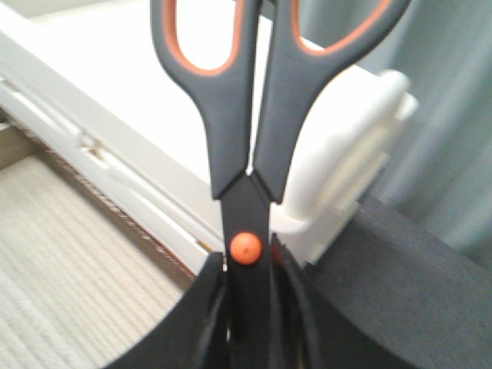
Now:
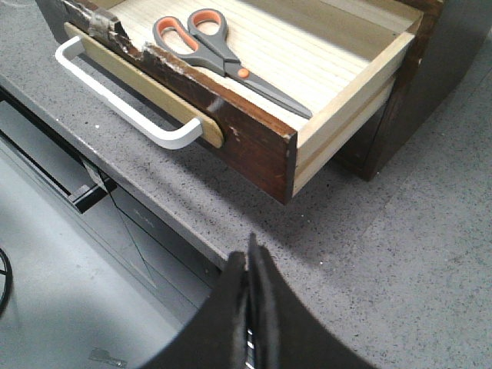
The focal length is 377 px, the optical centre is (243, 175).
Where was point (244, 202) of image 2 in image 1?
out of view
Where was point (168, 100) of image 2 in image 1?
out of view
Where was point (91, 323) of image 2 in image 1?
out of view
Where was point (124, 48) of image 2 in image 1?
out of view
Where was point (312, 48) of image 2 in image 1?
[144, 287]
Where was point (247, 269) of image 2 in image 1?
on the gripper
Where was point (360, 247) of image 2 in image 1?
out of view
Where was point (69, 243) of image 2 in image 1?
out of view
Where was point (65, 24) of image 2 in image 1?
out of view
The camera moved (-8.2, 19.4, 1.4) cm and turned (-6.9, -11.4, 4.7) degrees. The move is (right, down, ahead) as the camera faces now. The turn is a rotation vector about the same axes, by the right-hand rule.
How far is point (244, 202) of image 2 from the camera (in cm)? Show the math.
Match in image 1: out of view, so can't triangulate
Depth: about 41.0 cm
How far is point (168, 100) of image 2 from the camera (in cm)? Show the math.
Match in image 1: out of view, so can't triangulate
Depth: about 29.5 cm
